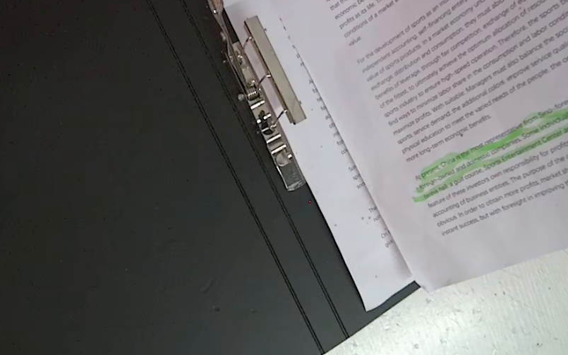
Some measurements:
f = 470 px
Find the distance between the green-marked sheet at pixel x=490, y=74 and the camera.
(A) 52.0 centimeters
(B) 167.7 centimeters
(C) 29.0 centimeters
(D) 93.4 centimeters
Answer: C
How far is the spot at pixel x=303, y=8 from where the picture was taken?
(A) 18.8 centimeters
(B) 6.0 centimeters
(C) 10.7 centimeters
(D) 33.3 centimeters
Answer: D
Depth to the spot at pixel x=173, y=82, please.
(A) 31.0 centimeters
(B) 196.0 centimeters
(C) 106.0 centimeters
(D) 57.3 centimeters
Answer: A
does the spot at pixel x=370, y=22 exceed 15 centimeters in distance from the camera
(A) No
(B) Yes
Answer: B
how far is it the green-marked sheet at pixel x=490, y=74 to the spot at pixel x=303, y=8
(A) 13.2 centimeters
(B) 6.3 centimeters
(C) 3.0 centimeters
Answer: A
